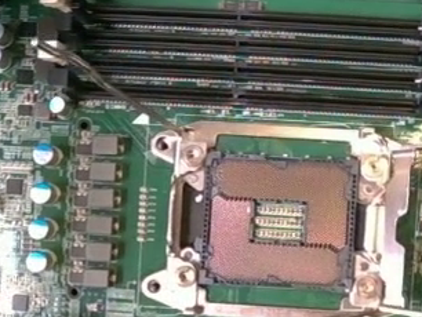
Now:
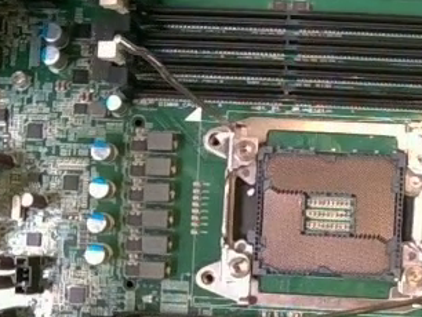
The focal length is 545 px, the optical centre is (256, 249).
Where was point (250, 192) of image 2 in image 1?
[198, 198]
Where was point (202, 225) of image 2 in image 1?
[148, 232]
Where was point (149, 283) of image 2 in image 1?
[94, 291]
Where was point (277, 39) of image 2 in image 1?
[228, 40]
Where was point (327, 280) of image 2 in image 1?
[276, 290]
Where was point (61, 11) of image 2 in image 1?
[5, 9]
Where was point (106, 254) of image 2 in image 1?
[49, 261]
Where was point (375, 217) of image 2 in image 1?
[327, 225]
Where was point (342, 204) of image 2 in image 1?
[293, 212]
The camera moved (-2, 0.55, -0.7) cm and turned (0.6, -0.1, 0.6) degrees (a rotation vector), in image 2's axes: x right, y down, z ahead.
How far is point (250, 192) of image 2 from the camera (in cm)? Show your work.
Match in image 1: (198, 198)
Lens distortion: small
Without the rotation = (198, 198) rotated by (-0.6, 0.1, -0.6) degrees = (199, 204)
Shift in x = 199 - 250 = -51 px
Pixels from centre = 199 - 256 = -57 px
Depth = (focal length * move right - pixels from centre * move ahead) / shift = (545 * (-2) - (-57) * (-0.7)) / (-51) = (-1090 - 39.9) / (-51) = -1129.9 / (-51) = 22.2 cm
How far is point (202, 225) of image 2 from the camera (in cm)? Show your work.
Match in image 1: (148, 232)
Lens distortion: small
Without the rotation = (148, 232) rotated by (-0.6, 0.1, -0.6) degrees = (149, 239)
Shift in x = 149 - 202 = -53 px
Pixels from centre = 149 - 256 = -107 px
Depth = (focal length * move right - pixels from centre * move ahead) / shift = (545 * (-2) - (-107) * (-0.7)) / (-53) = (-1090 - 74.9) / (-53) = -1164.9 / (-53) = 22.0 cm
